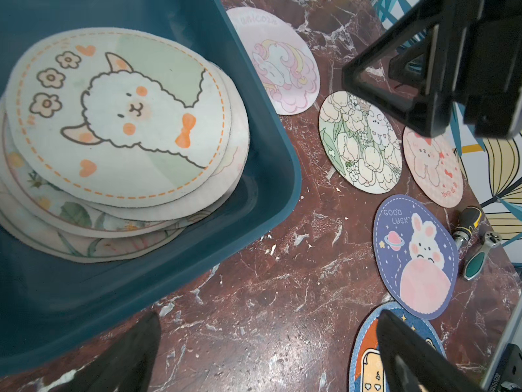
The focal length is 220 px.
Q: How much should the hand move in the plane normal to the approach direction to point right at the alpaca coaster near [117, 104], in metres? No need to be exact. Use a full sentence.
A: In the tool frame, pointing the fingers straight at the alpaca coaster near [117, 104] calls for a shift of 0.14 m left and 0.07 m up.
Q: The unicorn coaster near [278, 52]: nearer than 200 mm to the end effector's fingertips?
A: no
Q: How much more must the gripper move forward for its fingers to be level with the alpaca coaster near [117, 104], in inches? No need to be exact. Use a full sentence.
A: The axial distance from the jaws to the alpaca coaster near [117, 104] is 6 in.
